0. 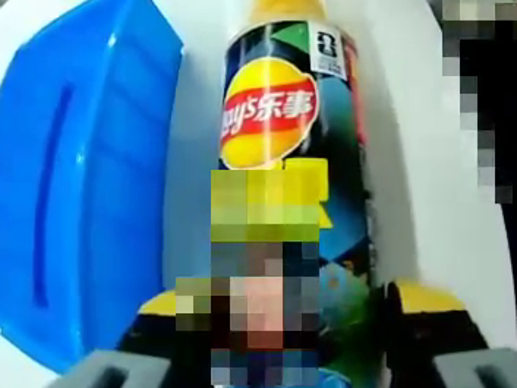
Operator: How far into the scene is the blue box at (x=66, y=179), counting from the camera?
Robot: 8.9 in
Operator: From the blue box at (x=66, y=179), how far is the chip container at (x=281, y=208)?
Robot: 8.5 in
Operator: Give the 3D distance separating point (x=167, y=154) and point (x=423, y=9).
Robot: 8.1 in
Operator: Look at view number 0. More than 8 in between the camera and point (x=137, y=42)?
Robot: No
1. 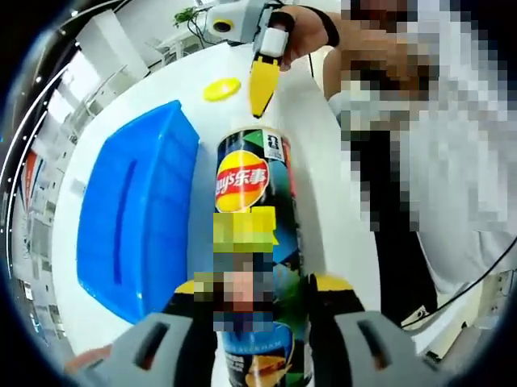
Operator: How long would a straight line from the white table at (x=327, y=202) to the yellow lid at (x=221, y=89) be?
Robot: 10.2 in
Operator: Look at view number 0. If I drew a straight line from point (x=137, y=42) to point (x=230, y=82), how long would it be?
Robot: 3.3 in
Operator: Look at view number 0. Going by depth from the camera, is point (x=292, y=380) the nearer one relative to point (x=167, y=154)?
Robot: Yes
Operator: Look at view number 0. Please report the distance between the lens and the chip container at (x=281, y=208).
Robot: 3.9 in
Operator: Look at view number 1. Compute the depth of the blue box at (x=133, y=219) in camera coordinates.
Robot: 7.6 in
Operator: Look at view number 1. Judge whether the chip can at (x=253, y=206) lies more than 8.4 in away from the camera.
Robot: No
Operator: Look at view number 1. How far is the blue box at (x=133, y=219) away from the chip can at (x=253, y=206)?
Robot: 8.1 in
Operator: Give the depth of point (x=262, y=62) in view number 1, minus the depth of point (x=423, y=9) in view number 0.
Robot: -1.6 in
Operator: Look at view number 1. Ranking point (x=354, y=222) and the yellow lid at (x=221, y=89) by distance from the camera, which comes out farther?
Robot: The yellow lid at (x=221, y=89)
